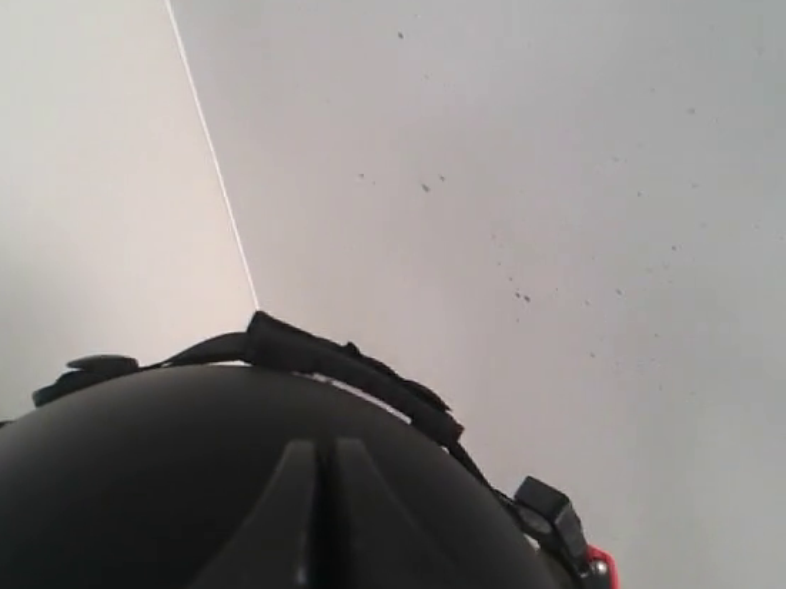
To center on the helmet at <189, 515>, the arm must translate left.
